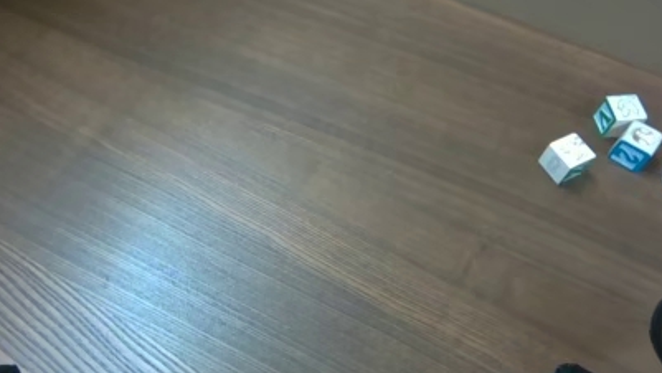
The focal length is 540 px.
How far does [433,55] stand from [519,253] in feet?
0.799

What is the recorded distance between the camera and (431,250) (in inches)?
18.80

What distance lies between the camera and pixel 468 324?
17.46 inches

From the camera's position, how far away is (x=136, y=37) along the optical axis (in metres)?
0.597

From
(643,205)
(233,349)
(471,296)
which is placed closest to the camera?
(233,349)

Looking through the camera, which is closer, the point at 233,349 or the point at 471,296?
the point at 233,349

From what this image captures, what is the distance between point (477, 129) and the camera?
1.813 feet

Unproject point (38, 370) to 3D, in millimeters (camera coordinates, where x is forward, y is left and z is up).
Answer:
(403, 232, -146)

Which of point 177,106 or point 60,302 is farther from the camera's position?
point 177,106

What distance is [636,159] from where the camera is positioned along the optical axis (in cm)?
52.3

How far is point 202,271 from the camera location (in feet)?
1.488

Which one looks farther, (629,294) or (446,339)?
(629,294)

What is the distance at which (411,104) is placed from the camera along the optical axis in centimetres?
56.5

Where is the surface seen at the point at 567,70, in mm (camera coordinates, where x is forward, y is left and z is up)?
(605, -255, 126)

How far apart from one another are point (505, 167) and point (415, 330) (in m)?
0.192

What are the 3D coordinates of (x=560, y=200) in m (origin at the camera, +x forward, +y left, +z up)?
(0.513, -0.212, -0.014)

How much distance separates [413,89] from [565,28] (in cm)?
19.4

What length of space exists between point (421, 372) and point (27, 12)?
586 millimetres

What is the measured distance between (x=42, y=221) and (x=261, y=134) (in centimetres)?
22.1

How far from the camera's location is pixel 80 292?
1.435 feet

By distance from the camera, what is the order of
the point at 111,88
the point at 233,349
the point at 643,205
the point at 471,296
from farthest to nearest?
1. the point at 111,88
2. the point at 643,205
3. the point at 471,296
4. the point at 233,349

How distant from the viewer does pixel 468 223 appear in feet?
1.621
